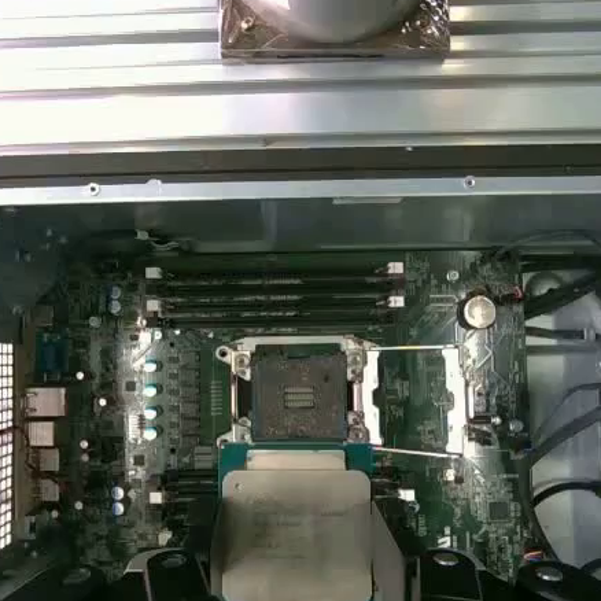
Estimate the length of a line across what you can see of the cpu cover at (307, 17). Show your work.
True size ≈ 15.5 cm
Opposite edges: (221, 17), (448, 17)
Apparent size = 448 - 221 = 227 px
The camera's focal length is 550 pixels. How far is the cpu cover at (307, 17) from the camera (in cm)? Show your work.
Distance = focal length × true size / apparent size = 550 × 15.5 / 227 = 37.6 cm
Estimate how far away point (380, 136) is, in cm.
37.5
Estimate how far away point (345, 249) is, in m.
0.342
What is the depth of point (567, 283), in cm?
35.7
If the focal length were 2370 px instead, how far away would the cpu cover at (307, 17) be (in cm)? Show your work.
Distance = focal length × true size / apparent size = 2370 × 15.5 / 227 = 161.8 cm
